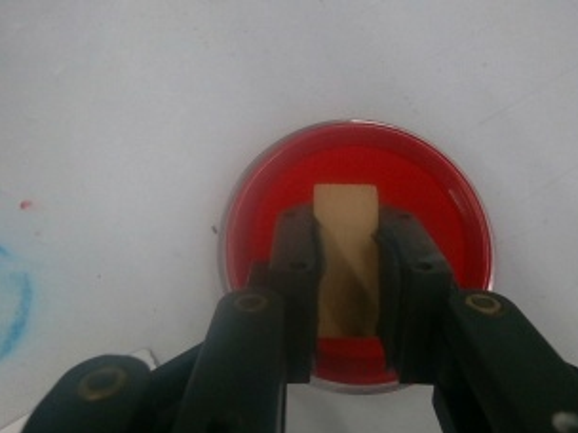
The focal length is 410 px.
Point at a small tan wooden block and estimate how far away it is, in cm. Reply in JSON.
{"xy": [345, 204], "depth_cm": 8.7}
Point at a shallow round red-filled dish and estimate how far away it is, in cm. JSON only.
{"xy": [346, 150], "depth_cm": 12.7}
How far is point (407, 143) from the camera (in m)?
0.126
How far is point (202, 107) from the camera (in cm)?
14.3
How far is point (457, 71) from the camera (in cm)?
15.0
